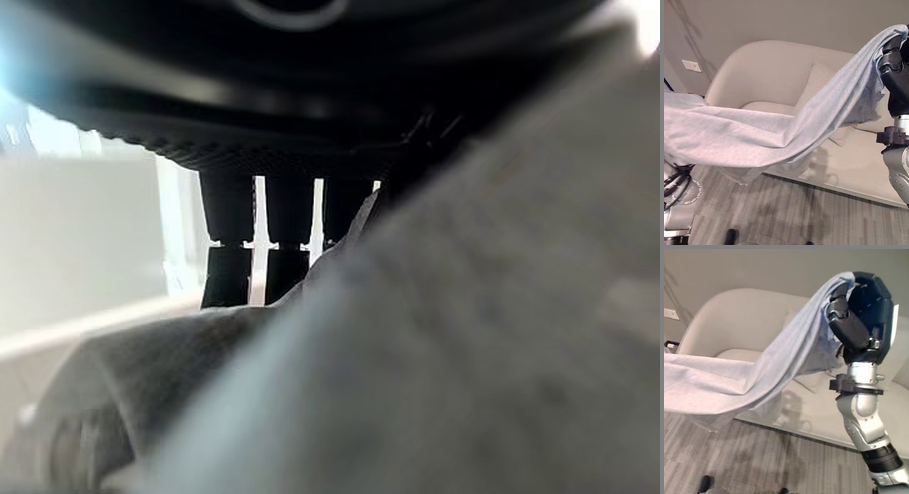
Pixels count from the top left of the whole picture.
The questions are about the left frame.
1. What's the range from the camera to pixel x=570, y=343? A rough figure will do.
6 centimeters
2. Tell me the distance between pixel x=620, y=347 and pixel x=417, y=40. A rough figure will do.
6 centimeters
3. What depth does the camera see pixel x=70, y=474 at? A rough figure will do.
6 centimeters
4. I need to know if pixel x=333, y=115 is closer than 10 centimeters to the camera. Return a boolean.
true
